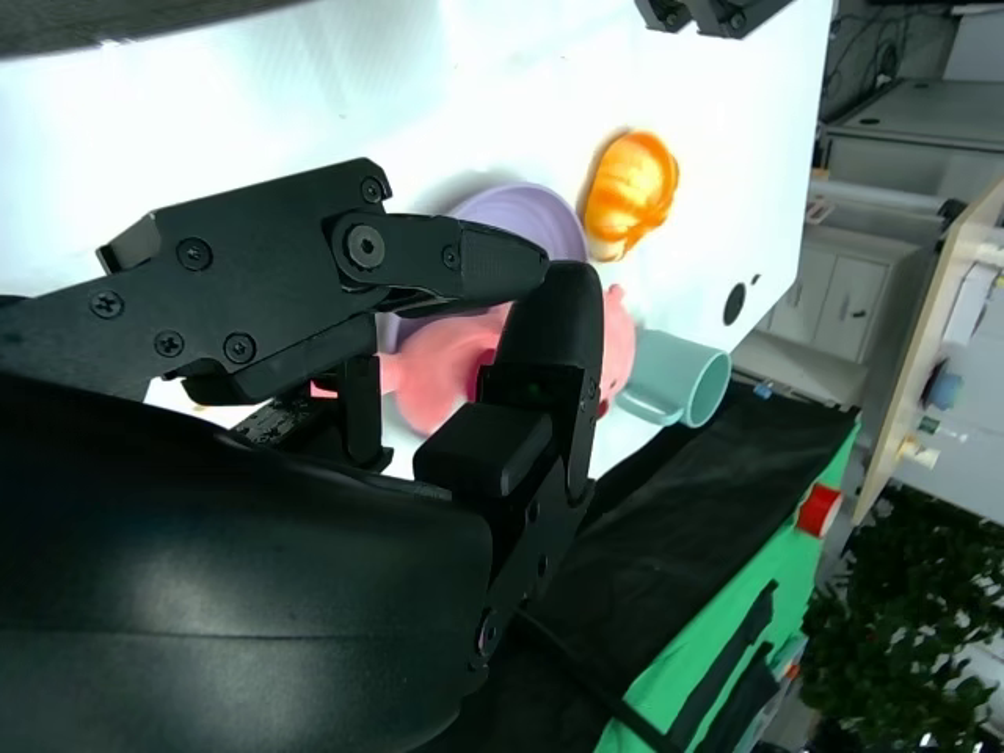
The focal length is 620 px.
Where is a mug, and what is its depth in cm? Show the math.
Pixel: (678, 383)
Endpoints: (662, 424), (689, 340)
Size in the image = sqrt((689 - 662)^2 + (424 - 340)^2) = 88 px
Actual size ≈ 8.2 cm
Depth = focal length * actual size / size in the image = 620 * 8.2 / 88 = 57.8 cm
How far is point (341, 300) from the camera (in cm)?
8.7
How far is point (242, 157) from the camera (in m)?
0.299
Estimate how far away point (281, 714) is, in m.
0.064
